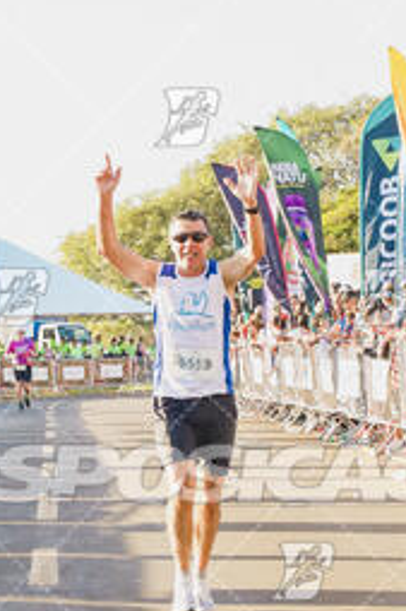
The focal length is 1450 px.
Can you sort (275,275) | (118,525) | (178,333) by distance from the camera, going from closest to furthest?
(178,333)
(118,525)
(275,275)

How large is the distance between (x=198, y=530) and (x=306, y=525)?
365 centimetres

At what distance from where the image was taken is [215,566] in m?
9.10

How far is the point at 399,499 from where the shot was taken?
1284cm

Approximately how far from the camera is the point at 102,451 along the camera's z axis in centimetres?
1928

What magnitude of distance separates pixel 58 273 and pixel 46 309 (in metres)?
2.21

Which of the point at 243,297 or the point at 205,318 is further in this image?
the point at 243,297

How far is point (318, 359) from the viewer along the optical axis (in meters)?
21.7

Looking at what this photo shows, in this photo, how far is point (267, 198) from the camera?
28.5 meters

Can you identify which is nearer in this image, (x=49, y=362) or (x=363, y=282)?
(x=363, y=282)

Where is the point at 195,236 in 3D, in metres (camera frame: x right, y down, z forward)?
(-0.04, -0.36, 7.66)

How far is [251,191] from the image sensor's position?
786cm

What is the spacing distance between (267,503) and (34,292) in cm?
4251

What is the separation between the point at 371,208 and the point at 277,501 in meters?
10.4

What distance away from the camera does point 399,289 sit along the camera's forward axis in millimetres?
22015

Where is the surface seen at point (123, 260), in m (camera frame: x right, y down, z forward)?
(-0.44, -0.24, 7.98)

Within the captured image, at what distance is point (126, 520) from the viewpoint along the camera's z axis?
11585mm

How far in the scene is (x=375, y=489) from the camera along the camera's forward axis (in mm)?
13676

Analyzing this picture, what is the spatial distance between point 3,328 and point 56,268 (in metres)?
6.21

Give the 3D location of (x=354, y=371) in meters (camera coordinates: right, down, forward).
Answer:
(1.99, 0.87, 19.14)

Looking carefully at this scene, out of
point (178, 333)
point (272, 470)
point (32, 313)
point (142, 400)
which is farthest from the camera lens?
point (32, 313)

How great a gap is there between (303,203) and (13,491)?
1269 cm
